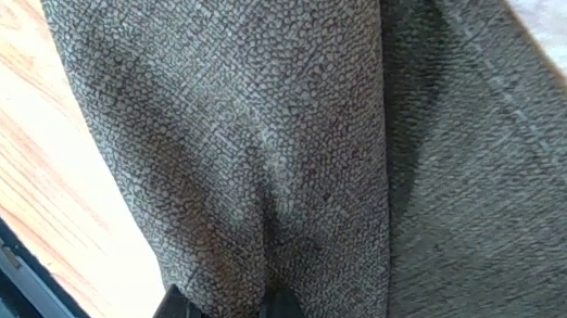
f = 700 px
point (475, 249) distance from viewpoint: 13.1 cm
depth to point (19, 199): 25.0 cm
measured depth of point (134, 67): 13.2 cm
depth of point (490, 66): 12.3 cm
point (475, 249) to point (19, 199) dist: 17.8 cm
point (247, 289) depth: 12.8 cm
